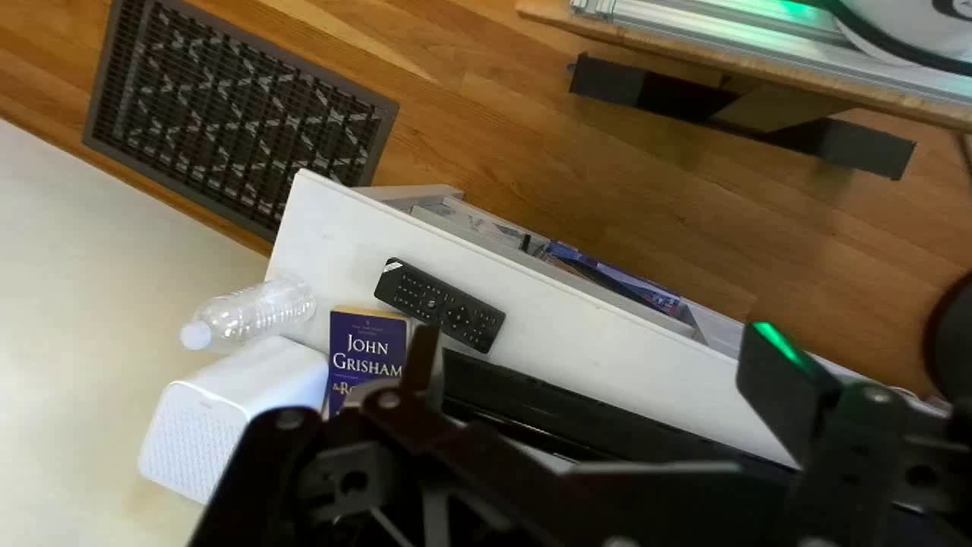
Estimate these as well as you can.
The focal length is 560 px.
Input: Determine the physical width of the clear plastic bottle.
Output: 58 mm.
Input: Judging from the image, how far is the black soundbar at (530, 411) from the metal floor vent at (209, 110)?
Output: 1306 mm.
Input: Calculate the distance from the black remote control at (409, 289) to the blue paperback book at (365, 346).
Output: 98 mm.
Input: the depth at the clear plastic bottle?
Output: 596 mm.
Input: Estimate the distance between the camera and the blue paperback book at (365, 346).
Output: 714 mm.
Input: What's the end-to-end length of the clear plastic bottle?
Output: 178 mm.
